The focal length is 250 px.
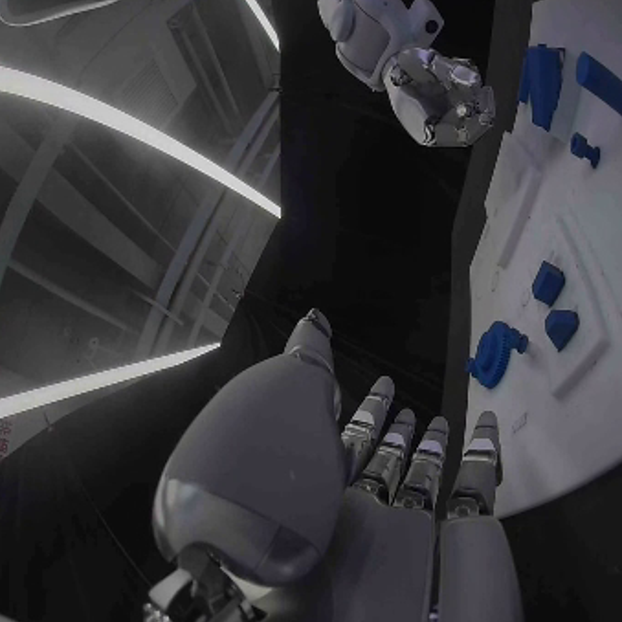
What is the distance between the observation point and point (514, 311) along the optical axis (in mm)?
182

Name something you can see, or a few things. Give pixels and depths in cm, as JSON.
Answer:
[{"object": "knob", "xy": [498, 356], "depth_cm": 17.8}]

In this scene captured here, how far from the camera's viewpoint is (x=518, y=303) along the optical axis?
179 mm

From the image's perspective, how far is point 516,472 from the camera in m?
0.12

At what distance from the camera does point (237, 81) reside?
2.37 m

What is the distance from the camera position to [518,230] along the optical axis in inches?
7.74

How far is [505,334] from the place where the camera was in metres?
0.18
